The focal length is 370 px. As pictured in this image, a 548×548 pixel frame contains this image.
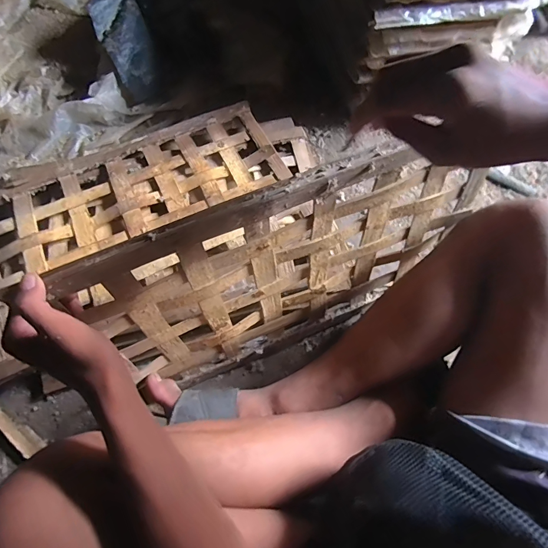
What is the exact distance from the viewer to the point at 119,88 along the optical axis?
78.1 cm

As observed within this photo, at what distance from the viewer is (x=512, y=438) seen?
0.39 metres

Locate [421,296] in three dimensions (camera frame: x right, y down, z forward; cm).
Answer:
(18.4, 2.8, 46.4)

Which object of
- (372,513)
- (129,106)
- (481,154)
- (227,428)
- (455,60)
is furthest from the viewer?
(129,106)

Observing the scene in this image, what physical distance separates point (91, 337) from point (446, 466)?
0.35 meters

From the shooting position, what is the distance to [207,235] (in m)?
0.34

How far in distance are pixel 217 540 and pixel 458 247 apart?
0.40m

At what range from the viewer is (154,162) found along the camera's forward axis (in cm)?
65.4

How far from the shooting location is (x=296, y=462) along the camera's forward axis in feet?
1.34

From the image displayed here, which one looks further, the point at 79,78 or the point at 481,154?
the point at 79,78

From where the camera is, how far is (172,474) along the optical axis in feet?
1.02

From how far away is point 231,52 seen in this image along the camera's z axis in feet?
2.79

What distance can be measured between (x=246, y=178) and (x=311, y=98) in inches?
11.85

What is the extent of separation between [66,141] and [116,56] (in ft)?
0.71

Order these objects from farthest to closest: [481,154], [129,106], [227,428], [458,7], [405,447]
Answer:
[129,106], [458,7], [227,428], [405,447], [481,154]

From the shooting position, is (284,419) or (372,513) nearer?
(372,513)

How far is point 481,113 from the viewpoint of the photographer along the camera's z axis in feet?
0.77

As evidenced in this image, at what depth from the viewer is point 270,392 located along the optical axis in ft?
1.63

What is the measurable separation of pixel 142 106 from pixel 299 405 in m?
0.69

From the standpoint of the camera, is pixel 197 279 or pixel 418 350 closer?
pixel 197 279

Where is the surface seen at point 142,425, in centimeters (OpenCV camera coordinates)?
(-11.5, 13.1, 31.8)

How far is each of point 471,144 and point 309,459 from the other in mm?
353

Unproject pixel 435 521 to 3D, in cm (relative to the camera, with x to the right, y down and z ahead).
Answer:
(14.1, 21.6, 32.5)
